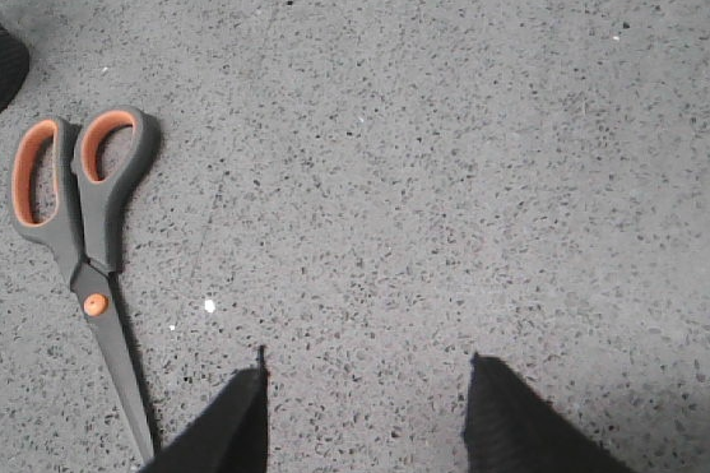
Prompt: Are my finger tips less than 0.34 meters off from the scissors at (82, 227)?
Response: yes

